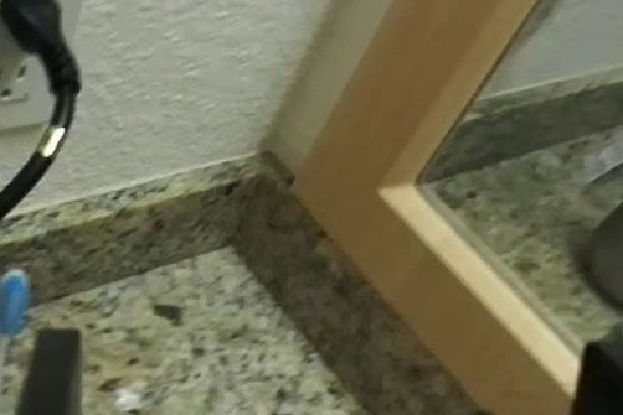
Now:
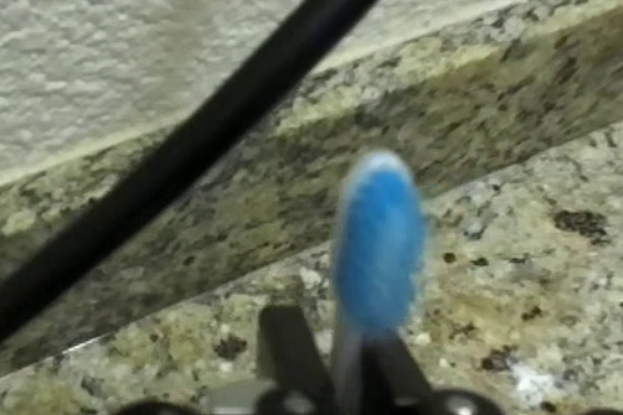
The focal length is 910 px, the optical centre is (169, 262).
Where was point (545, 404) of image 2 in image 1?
[132, 410]
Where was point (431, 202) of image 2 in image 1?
[83, 294]
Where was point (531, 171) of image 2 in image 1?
[145, 280]
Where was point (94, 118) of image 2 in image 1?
out of view
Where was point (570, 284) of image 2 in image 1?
[157, 346]
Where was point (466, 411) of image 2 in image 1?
on the gripper
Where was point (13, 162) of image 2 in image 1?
out of view
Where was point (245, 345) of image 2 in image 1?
out of view
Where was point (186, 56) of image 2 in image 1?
out of view
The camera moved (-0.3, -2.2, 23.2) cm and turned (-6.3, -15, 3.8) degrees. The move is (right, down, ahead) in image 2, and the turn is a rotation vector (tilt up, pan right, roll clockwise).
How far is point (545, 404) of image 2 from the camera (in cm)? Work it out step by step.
In image 1: (132, 410)
Lens distortion: small
Corrected for the turn = (132, 410) rotated by (6.3, 15, -3.8) degrees = (379, 305)
Shift in x = 379 - 545 = -166 px
Pixels from centre = 379 - 169 = 210 px
Depth = (focal length * move right - pixels from centre * move ahead) / shift = (910 * (-0.3) - 210 * 23.2) / (-166) = (-273 - 4872) / (-166) = -5145 / (-166) = 31.0 cm
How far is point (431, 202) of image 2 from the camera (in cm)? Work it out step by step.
In image 1: (83, 294)
Lens distortion: small
Corrected for the turn = (83, 294) rotated by (6.3, 15, -3.8) degrees = (322, 191)
Shift in x = 322 - 431 = -109 px
Pixels from centre = 322 - 169 = 153 px
Depth = (focal length * move right - pixels from centre * move ahead) / shift = (910 * (-0.3) - 153 * 23.2) / (-109) = (-273 - 3549.6) / (-109) = -3822.6 / (-109) = 35.1 cm
